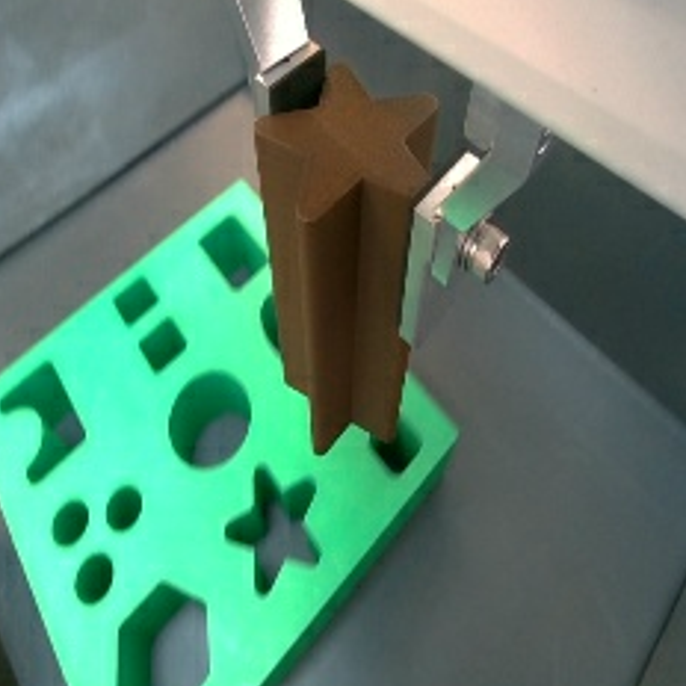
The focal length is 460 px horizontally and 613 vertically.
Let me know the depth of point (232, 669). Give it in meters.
It's roughly 0.230 meters from the lens.
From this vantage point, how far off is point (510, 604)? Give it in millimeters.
289 millimeters, roughly.
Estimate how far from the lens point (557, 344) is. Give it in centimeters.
36.6 centimeters, roughly.
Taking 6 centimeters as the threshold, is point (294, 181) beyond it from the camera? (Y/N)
Y.
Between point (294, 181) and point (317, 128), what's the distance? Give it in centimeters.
1.3 centimeters
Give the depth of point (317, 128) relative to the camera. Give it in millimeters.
Looks like 131 millimeters.
